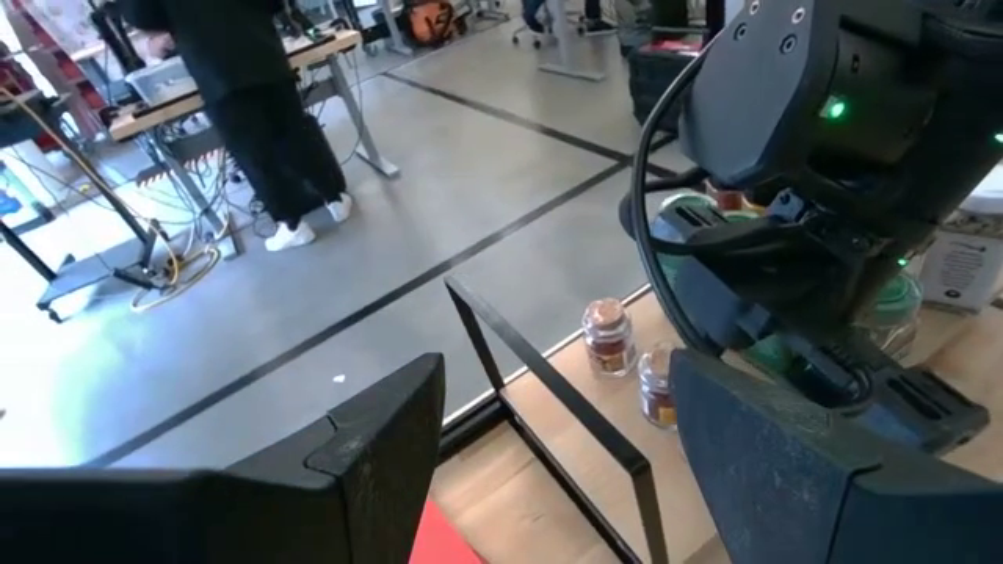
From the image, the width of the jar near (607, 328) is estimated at 37 mm.
